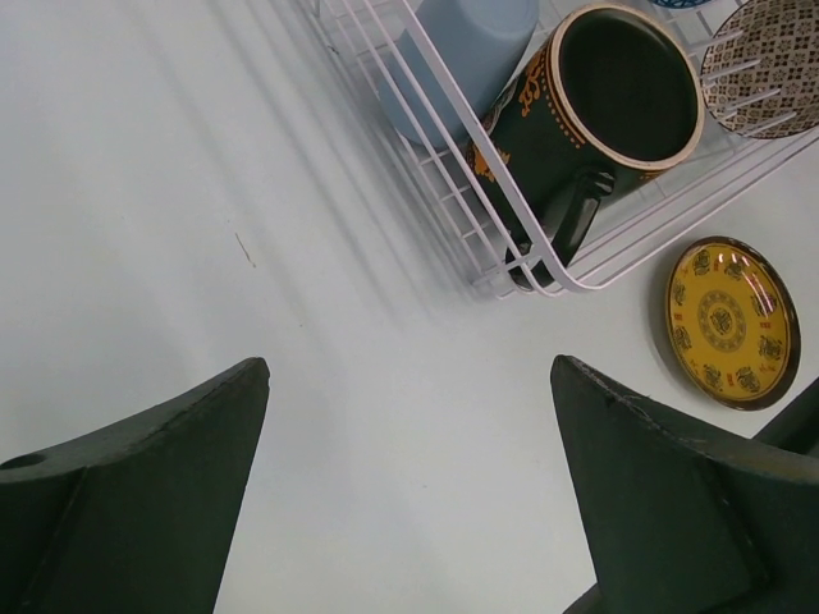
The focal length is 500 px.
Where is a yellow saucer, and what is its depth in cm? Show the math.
Location: (730, 306)
Edges: (692, 244), (772, 403)
Size in the image = √((772 − 692)² + (403 − 244)²) = 178 px
Real size ≈ 14.8 cm
Distance = focal length × real size / size in the image = 500 × 14.8 / 178 = 41.6 cm
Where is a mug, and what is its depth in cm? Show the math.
Location: (604, 111)
Edges: (534, 57), (645, 182)
Size in the image = √((645 − 534)² + (182 − 57)²) = 167 px
Real size ≈ 9.1 cm
Distance = focal length × real size / size in the image = 500 × 9.1 / 167 = 27.2 cm
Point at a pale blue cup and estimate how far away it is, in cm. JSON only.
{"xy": [481, 37], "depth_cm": 25.6}
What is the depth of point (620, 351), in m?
0.396
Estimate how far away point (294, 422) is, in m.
0.302
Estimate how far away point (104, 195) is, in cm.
29.0
